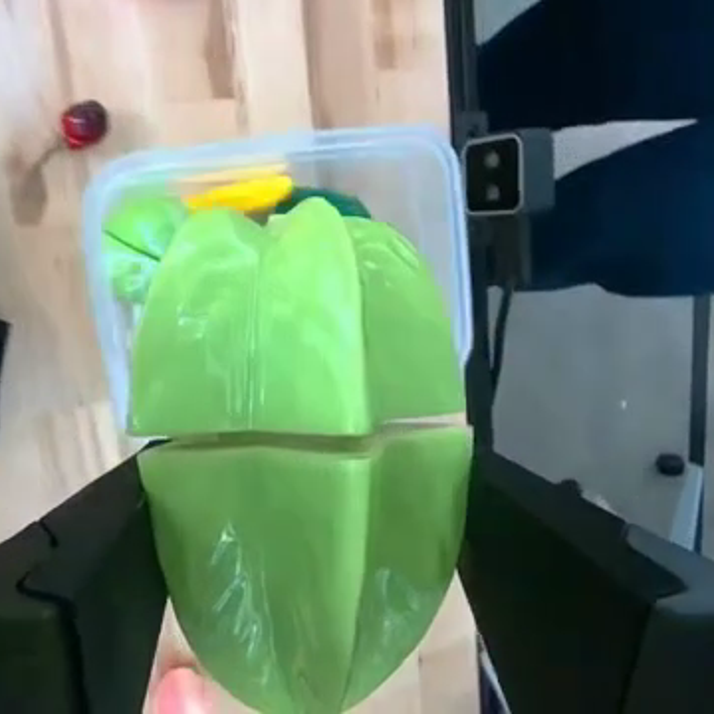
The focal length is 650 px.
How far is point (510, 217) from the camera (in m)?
0.37
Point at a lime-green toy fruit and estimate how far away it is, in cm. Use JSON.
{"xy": [310, 534], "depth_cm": 8.3}
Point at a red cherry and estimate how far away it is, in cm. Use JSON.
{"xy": [86, 119], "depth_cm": 29.3}
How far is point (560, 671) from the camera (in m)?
0.07
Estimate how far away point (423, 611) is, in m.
0.09
